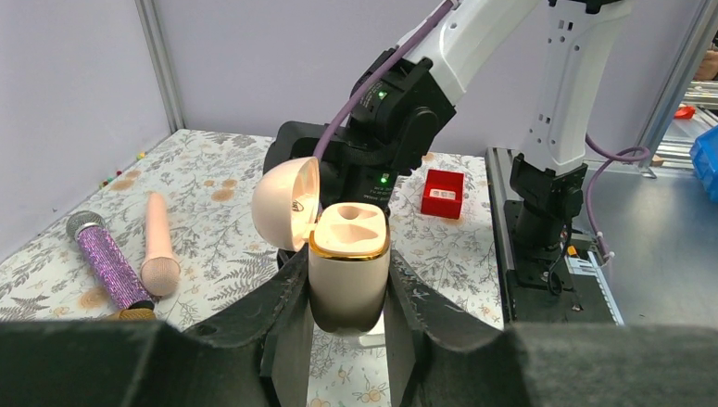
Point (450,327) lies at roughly 7.6 cm from the camera.
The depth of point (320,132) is 33.6 cm.
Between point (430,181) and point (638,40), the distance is 44.1 cm.
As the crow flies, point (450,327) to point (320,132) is 27.8 cm.
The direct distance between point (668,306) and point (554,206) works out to 19.0 cm.
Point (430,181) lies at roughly 73.1 cm from the camera.
